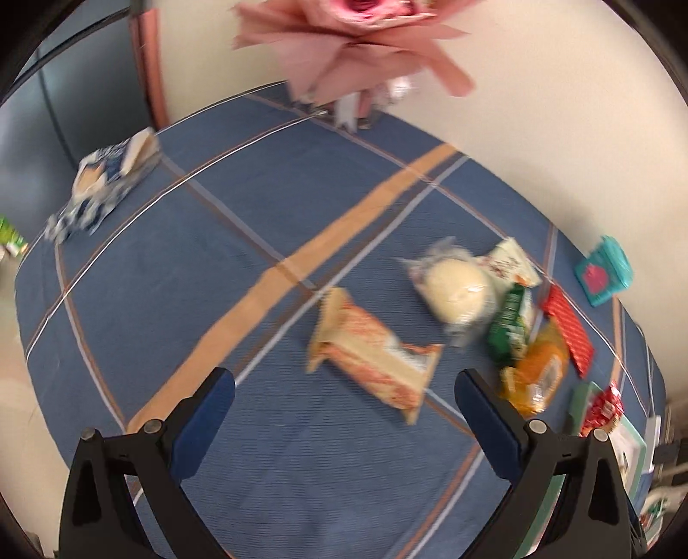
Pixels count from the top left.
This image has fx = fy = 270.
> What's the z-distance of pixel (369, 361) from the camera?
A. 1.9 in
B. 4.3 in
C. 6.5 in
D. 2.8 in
C.
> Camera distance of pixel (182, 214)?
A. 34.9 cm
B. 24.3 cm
B.
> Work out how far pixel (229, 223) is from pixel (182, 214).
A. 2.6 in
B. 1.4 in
A.
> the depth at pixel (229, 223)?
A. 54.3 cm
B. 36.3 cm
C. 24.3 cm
C.
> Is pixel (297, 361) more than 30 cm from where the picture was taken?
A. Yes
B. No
B.
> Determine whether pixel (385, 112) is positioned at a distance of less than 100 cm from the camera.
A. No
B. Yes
B.
